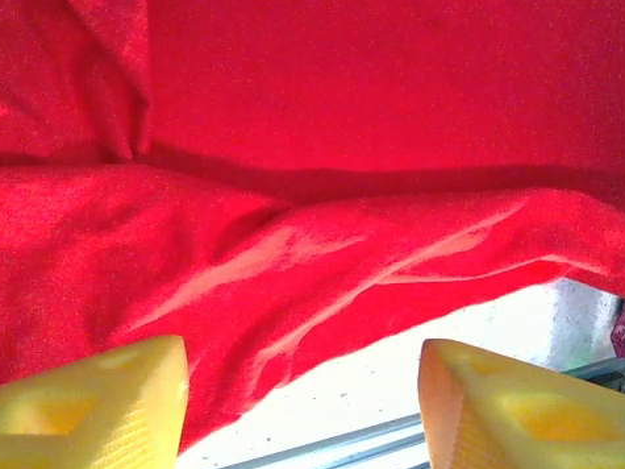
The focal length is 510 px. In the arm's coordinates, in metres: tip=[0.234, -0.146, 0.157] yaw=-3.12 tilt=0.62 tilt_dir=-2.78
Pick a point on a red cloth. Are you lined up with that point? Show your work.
Red cloth: at (282, 112)
Spot straight below the gripper: (114, 186)
Offset right in the picture ≈ 0.080 m
Offset up in the picture ≈ 0.021 m
Picture right, in the arm's axes = (cos(yaw), sin(yaw)) = (cos(-3.12), sin(-3.12)) = (-1.000, -0.022)
Picture up, in the arm's axes = (-sin(yaw), cos(yaw)) = (0.022, -1.000)
Move = offset right × picture right + offset up × picture up = 0.080 × (-1.000, -0.022) + 0.021 × (0.022, -1.000) = (-0.080, -0.023) m
New position = tip + move = (0.234, -0.146) + (-0.080, -0.023) = (0.154, -0.169) m
Distance to move = √((-0.080)² + (-0.023)²) = 0.083 m
Lined up (within 0.02 m)? 0.083 ≥ 0.02, so no
